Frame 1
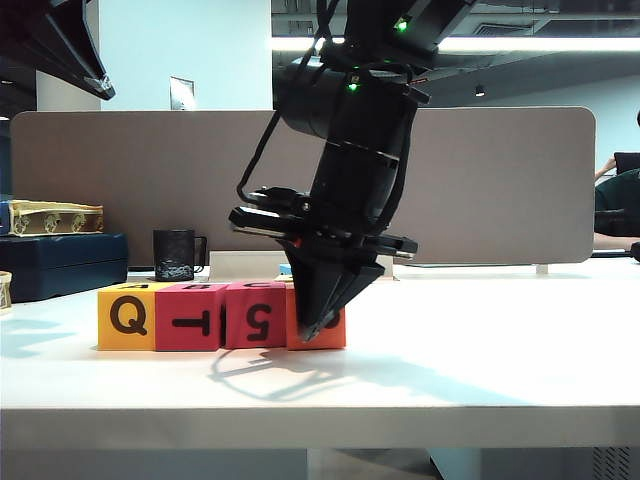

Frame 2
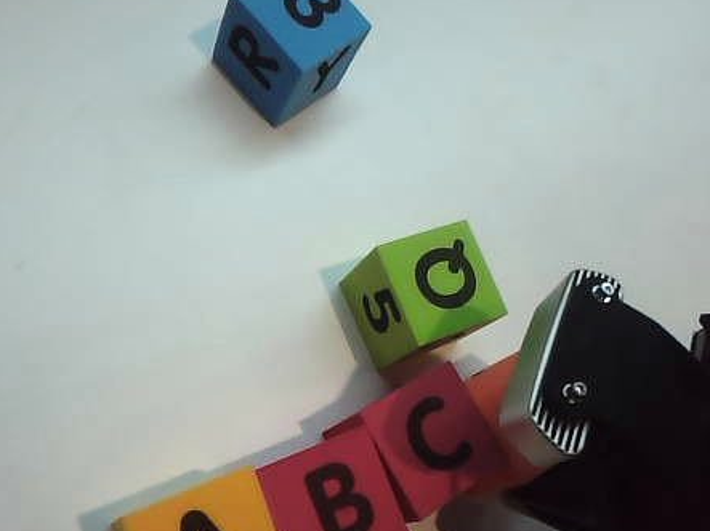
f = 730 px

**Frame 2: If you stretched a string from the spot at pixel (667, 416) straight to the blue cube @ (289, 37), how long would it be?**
23.2 cm

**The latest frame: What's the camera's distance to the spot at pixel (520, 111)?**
45.7 cm

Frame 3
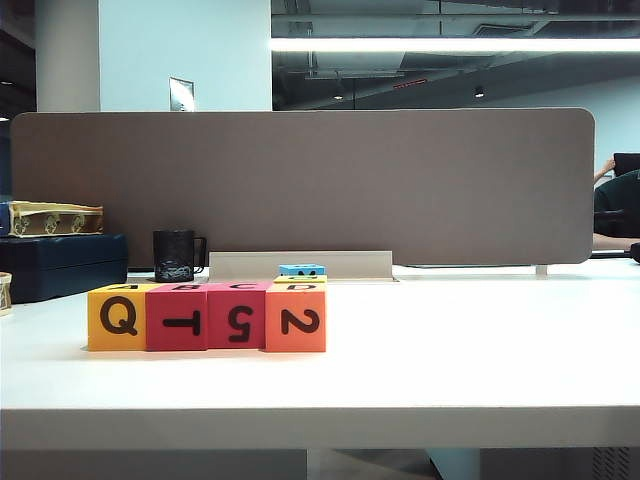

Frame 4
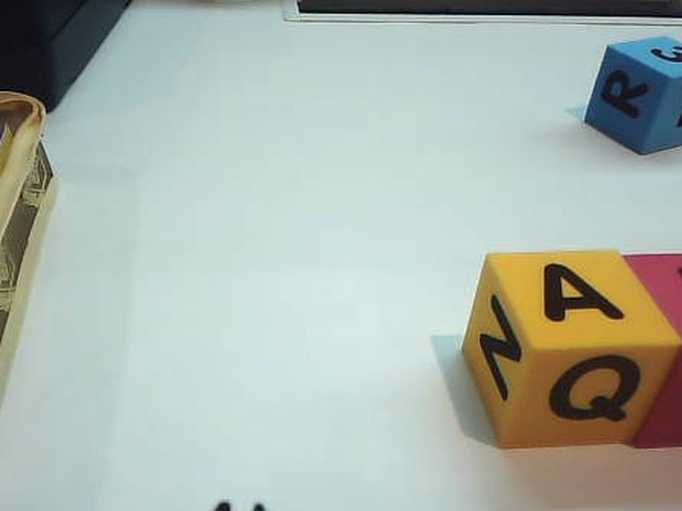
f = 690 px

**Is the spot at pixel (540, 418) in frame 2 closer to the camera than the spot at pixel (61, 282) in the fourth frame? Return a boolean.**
true

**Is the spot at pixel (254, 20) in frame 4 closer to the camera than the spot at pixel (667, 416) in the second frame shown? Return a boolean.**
false

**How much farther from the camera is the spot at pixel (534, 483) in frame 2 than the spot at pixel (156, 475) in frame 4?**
9.0 cm

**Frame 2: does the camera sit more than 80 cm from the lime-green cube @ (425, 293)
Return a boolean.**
false

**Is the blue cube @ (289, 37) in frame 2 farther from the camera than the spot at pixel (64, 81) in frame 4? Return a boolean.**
false

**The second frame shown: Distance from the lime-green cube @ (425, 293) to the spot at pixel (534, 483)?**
9.8 cm

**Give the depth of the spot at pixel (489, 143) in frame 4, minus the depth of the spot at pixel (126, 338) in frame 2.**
10.9 cm

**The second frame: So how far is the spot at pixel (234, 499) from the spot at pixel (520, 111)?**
30.2 cm

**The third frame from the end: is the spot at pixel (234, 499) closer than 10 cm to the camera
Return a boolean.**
false

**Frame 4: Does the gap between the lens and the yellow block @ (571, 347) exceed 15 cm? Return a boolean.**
true

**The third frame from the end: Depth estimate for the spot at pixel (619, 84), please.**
49.9 cm

